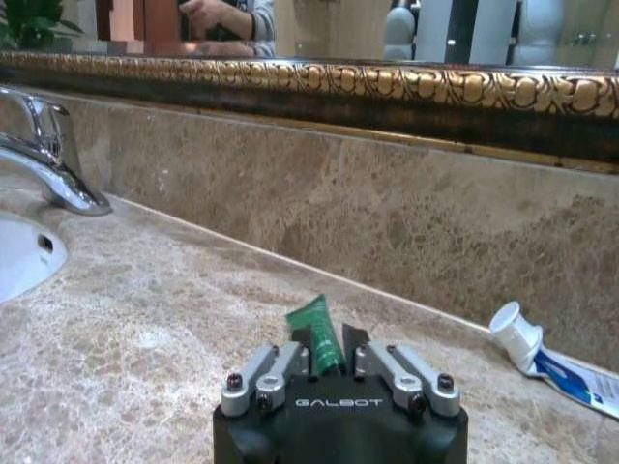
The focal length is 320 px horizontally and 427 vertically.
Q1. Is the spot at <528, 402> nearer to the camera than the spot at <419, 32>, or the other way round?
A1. The spot at <528, 402> is nearer the lens.

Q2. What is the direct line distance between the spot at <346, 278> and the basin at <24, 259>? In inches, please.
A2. Estimated: 19.9 in.

